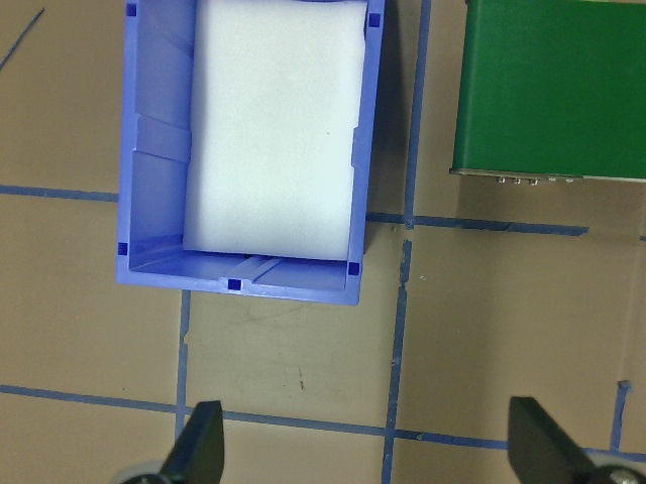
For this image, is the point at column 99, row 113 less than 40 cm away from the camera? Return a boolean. false
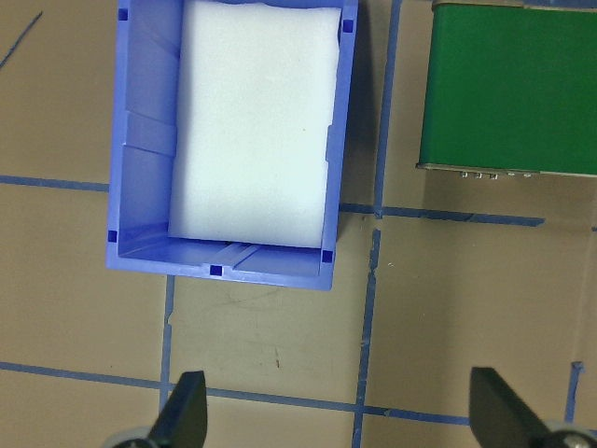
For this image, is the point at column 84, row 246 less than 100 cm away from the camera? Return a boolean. true
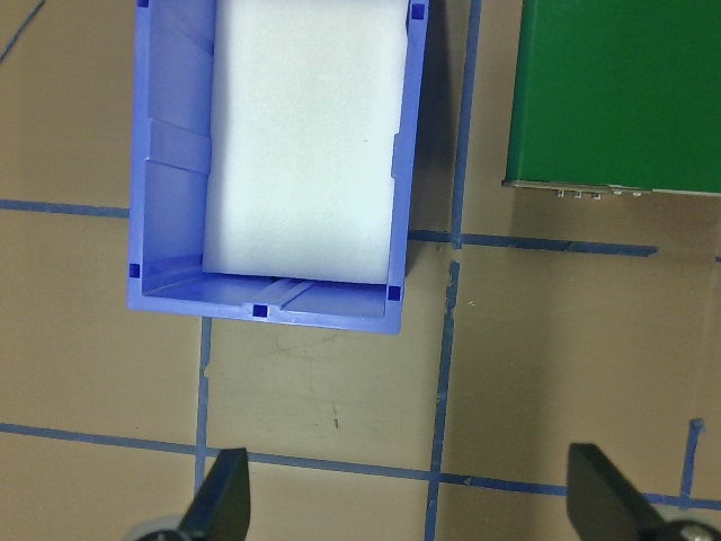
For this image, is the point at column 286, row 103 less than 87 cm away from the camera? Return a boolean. true
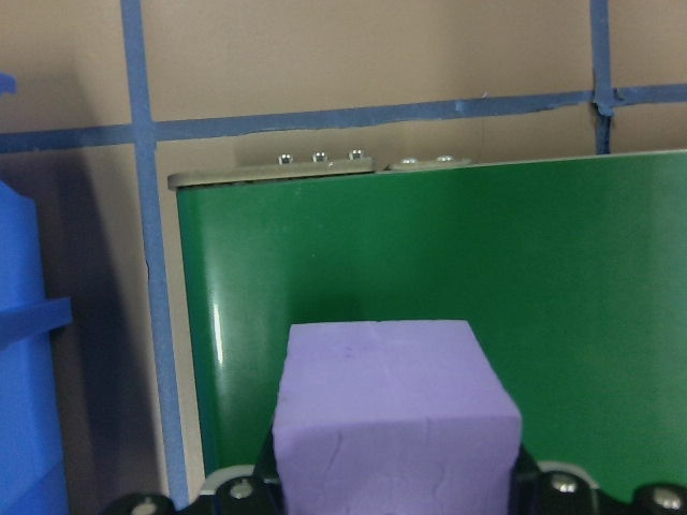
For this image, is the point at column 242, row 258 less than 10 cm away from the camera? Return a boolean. false
